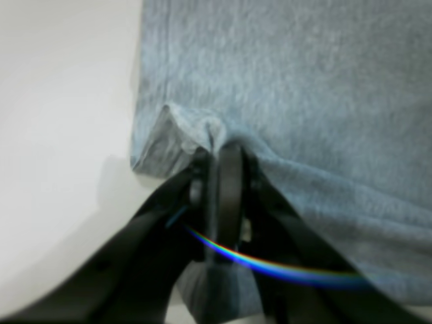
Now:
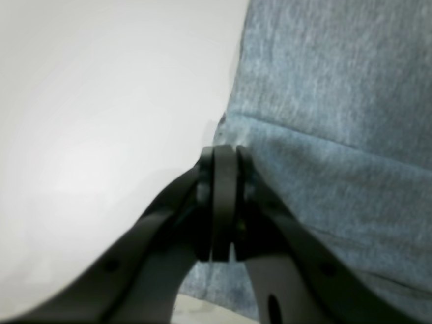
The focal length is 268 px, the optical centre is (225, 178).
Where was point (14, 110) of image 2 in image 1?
out of view
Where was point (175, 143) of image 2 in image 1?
[34, 167]
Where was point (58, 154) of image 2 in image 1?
out of view
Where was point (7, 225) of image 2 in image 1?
out of view
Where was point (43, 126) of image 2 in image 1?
out of view
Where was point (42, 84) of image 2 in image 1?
out of view
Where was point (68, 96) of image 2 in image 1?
out of view
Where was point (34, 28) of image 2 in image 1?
out of view
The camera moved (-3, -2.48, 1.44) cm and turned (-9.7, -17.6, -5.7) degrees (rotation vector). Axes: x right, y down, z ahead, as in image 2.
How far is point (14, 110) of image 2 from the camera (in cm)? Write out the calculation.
Same point in image 1: out of view, so can't triangulate
Depth by eye ≈ 17.5 cm
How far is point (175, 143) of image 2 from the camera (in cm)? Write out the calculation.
Same point in image 1: (34, 167)
Lens distortion: small
Corrected for the turn = (34, 167) rotated by (9.7, 17.6, 5.7) degrees = (139, 113)
Parallax in x = 139 − 175 = -36 px
Pixels from centre = 139 − 225 = -86 px
Depth = (focal length × move right − pixels from centre × move ahead) / parallax = (268 × (-3) − (-86) × 1.44) / (-36) = (-804 − (-123.84)) / (-36) = -680.16 / (-36) = 18.9 cm
